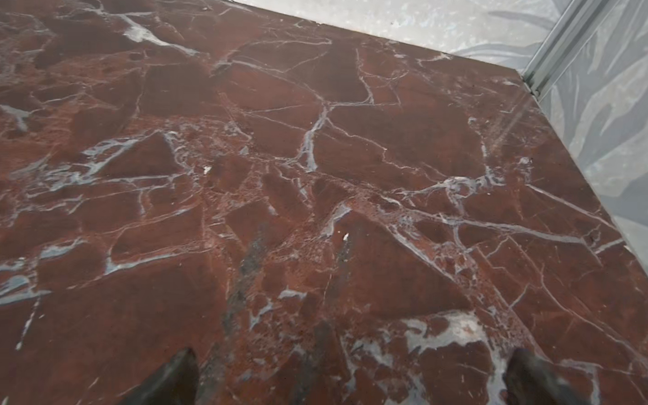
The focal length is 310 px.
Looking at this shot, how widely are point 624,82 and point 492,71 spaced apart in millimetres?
141

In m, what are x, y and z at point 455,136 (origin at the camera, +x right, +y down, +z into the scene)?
(0.127, -0.059, 0.285)

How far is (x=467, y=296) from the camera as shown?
192 mm

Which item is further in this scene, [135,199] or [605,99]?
[605,99]

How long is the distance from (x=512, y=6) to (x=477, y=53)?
6.6 centimetres

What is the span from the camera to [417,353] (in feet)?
0.549

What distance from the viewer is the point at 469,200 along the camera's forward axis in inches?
9.42

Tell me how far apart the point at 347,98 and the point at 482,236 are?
164 millimetres

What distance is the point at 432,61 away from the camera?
0.359m

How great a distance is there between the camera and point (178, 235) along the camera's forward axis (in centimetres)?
18.4

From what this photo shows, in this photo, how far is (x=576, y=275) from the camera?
0.707 feet

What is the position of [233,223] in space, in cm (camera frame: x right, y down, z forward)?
(-5.4, 1.1, 19.4)

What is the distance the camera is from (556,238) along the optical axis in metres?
0.232

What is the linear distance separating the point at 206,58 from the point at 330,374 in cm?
26.1

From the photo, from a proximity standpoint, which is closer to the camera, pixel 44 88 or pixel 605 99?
pixel 44 88

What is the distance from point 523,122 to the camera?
32.2 cm

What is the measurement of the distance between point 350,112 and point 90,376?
232 mm

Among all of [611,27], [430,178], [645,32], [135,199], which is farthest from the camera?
[611,27]

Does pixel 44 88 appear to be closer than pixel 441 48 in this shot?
Yes

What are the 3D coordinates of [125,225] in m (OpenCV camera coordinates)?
(-0.109, 0.011, 0.182)

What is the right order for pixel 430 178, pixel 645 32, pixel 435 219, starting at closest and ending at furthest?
1. pixel 435 219
2. pixel 430 178
3. pixel 645 32

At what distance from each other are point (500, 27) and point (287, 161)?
1.224 ft

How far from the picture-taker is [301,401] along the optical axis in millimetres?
148
